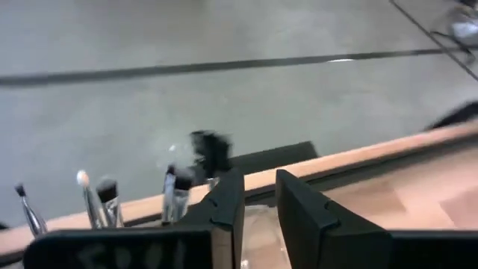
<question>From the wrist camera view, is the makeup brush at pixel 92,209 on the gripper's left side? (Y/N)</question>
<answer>Y</answer>
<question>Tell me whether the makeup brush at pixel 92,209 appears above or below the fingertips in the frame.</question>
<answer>below</answer>
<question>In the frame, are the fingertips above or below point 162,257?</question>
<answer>above</answer>
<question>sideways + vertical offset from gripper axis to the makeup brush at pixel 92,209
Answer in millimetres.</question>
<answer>left by 89 mm, down by 24 mm</answer>
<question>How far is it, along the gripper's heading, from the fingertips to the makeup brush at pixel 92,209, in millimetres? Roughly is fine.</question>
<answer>approximately 9 mm</answer>
